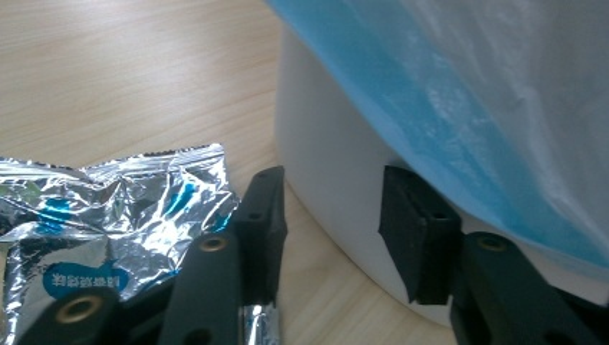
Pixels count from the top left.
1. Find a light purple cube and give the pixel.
Light purple cube not visible.
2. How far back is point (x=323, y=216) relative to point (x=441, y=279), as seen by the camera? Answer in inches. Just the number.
3.7
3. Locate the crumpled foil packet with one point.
(x=108, y=209)
